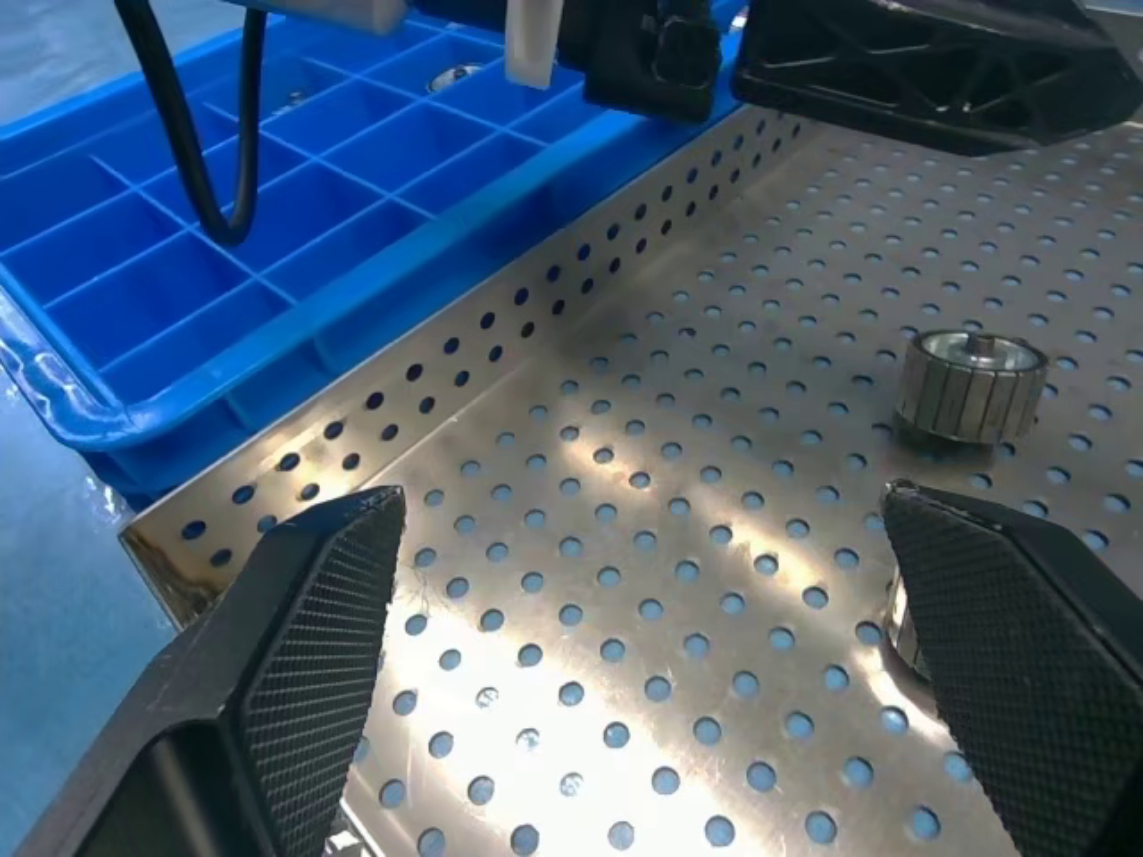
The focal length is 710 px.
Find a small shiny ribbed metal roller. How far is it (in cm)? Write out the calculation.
Pixel: (970, 384)
Edge pixels: (961, 441), (982, 333)
Apparent size = √((982 − 961)² + (441 − 333)²) = 110 px
Physical size ≈ 3.2 cm
Distance from the camera = focal length × physical size / apparent size = 710 × 3.2 / 110 = 20.7 cm
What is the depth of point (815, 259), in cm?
28.4
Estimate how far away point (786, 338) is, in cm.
25.7
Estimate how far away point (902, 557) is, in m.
0.096
